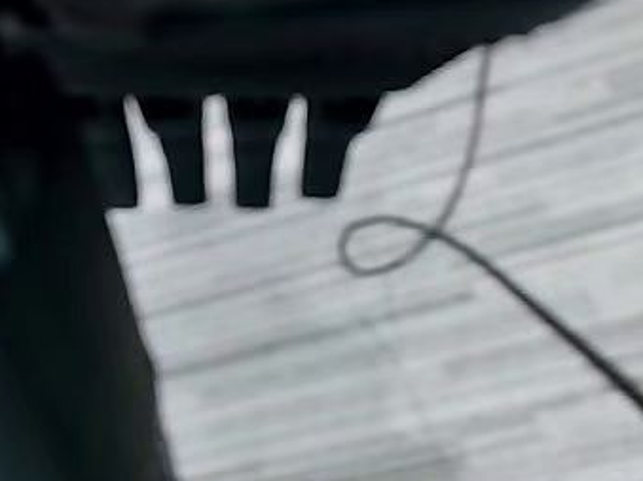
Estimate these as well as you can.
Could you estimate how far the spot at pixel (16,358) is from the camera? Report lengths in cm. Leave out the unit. 7.0
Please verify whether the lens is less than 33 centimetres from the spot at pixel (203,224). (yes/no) no
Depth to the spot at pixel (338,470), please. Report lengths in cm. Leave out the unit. 64.2
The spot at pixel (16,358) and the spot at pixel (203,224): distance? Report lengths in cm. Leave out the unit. 64.0
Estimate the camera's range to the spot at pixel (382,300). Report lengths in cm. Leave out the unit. 68.7
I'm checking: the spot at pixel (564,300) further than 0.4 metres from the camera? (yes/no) yes
